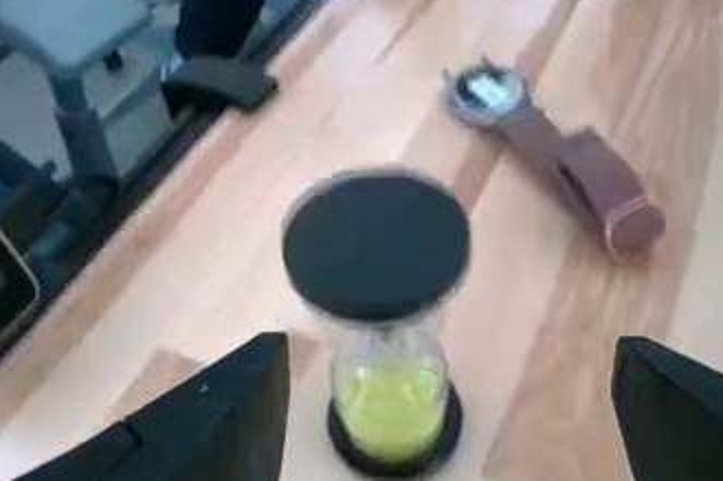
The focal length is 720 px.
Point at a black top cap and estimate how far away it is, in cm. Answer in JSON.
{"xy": [376, 229], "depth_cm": 17.6}
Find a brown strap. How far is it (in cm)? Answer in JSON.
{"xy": [572, 161], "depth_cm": 29.4}
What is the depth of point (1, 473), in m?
0.25
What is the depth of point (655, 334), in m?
0.27
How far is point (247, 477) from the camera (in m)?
0.08
